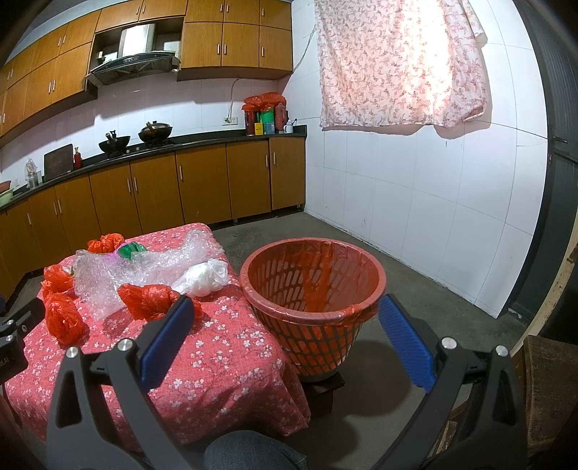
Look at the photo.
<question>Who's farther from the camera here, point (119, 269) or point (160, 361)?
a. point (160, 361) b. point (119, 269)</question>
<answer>b. point (119, 269)</answer>
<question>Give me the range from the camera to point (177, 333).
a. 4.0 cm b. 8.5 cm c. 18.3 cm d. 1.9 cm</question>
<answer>b. 8.5 cm</answer>
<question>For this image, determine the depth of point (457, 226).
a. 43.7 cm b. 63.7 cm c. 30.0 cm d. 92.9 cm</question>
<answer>d. 92.9 cm</answer>
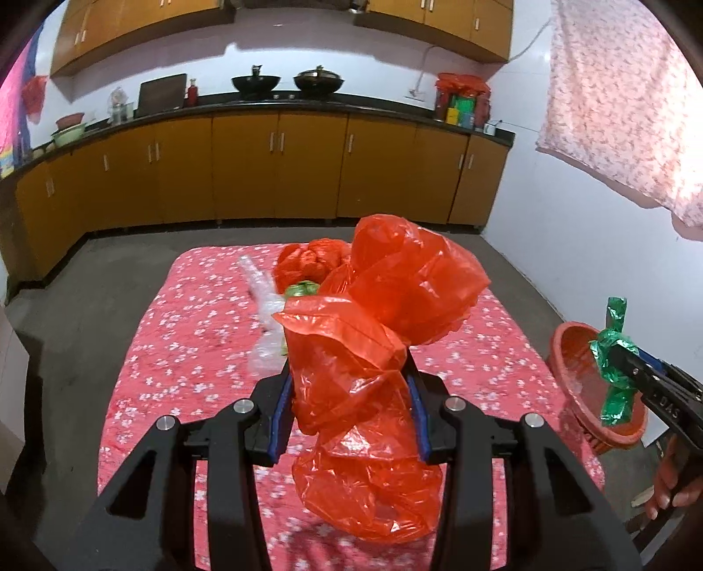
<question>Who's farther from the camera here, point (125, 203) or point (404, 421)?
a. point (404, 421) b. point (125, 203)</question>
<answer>b. point (125, 203)</answer>
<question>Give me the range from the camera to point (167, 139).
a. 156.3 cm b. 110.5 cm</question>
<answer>b. 110.5 cm</answer>
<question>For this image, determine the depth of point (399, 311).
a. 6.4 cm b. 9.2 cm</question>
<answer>b. 9.2 cm</answer>
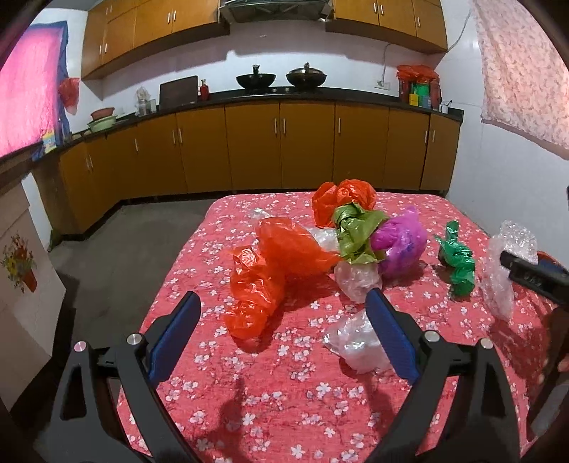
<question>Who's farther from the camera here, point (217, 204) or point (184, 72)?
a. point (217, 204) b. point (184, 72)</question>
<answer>b. point (184, 72)</answer>
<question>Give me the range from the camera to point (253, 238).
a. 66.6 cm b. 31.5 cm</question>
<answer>b. 31.5 cm</answer>
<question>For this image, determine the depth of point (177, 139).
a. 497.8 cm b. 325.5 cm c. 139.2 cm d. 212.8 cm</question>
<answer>c. 139.2 cm</answer>
